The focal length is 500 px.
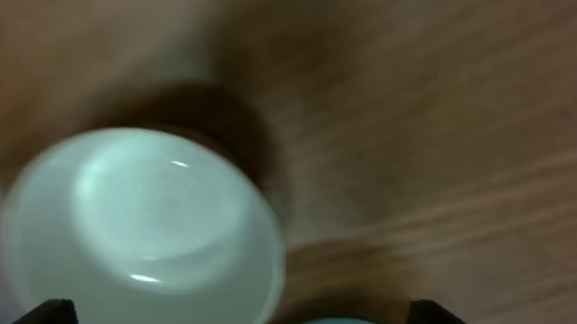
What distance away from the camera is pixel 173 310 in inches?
10.20

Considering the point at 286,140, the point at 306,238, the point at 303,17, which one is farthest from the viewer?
the point at 306,238

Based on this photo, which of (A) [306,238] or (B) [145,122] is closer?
(B) [145,122]

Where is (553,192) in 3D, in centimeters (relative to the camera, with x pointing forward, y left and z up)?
(25.5, -12.6, -1.5)

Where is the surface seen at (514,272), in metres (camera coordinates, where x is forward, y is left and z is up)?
(0.271, -0.115, -0.057)

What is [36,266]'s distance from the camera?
0.735ft

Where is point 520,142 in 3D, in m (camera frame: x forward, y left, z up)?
(0.245, -0.107, 0.010)

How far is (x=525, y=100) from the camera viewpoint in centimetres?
23.8

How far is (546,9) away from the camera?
22.3 centimetres

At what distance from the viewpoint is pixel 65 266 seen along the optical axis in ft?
0.795

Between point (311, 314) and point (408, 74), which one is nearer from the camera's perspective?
point (408, 74)

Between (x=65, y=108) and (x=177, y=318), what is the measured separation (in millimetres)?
121

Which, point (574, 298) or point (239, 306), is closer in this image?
point (239, 306)

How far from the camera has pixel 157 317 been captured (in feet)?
0.843

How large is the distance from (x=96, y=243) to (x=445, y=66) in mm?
194

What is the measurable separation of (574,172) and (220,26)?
7.09 inches

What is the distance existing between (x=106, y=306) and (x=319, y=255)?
0.374 ft

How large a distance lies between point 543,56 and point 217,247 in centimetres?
17.8

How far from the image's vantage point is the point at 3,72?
0.224 meters

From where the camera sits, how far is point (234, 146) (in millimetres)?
241

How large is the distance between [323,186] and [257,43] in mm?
77

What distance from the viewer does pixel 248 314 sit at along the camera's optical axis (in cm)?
23.4

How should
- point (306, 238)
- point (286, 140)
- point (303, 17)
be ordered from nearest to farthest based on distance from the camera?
point (303, 17) < point (286, 140) < point (306, 238)
